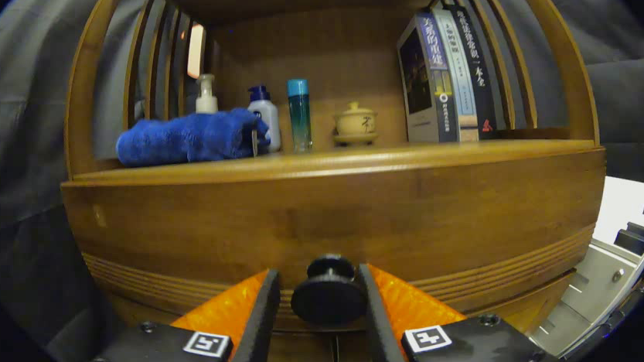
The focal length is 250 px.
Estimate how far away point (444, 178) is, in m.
0.15
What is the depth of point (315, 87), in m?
0.52
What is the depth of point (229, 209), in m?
0.17
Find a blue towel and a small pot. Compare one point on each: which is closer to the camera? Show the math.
Blue towel: at (198, 138), depth ≈ 24.6 cm
Small pot: at (356, 120), depth ≈ 43.3 cm
Comparison: 24.6 < 43.3
Answer: blue towel
